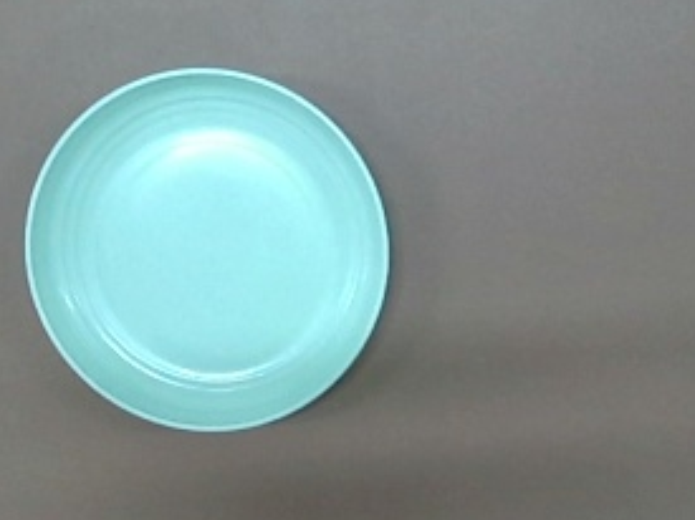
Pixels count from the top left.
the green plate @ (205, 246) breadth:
197 mm.
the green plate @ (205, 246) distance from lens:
547 mm.
